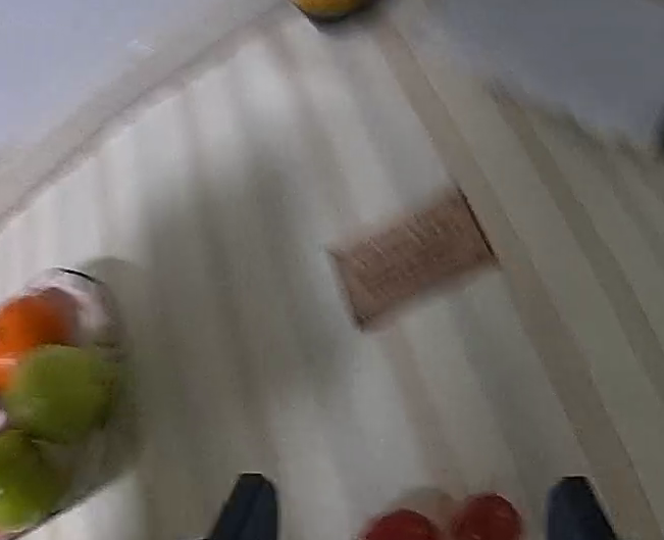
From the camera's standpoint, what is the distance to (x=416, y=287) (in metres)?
0.29

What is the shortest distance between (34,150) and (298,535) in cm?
35.5

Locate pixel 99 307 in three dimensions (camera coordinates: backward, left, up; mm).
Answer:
(-365, 142, -20)

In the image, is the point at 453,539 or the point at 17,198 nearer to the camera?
the point at 453,539

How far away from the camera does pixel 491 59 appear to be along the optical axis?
30.2 cm

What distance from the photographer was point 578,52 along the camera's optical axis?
0.28 meters

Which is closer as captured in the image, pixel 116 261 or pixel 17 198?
pixel 116 261

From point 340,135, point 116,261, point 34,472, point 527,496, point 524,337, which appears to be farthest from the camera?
point 116,261

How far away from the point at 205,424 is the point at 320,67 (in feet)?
0.71

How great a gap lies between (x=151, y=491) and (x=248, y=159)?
0.20m

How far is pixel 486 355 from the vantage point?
0.852 ft

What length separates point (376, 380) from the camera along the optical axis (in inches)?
10.98

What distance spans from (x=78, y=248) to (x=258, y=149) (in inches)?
5.99

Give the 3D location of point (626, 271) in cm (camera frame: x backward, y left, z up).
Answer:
(-24.5, -12.3, 0.1)

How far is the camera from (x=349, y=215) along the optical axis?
31.9 cm

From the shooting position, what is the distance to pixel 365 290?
29.9 centimetres

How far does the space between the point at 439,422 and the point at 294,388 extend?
0.244 ft

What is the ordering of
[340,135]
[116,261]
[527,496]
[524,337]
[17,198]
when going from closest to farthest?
[527,496], [524,337], [340,135], [116,261], [17,198]

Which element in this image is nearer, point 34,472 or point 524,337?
point 524,337

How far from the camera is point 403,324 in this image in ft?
0.93

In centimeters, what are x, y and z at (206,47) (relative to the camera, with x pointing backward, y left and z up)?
(-43.1, 9.3, 16.0)

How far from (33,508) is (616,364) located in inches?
11.51

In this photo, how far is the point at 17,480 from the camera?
0.28 meters
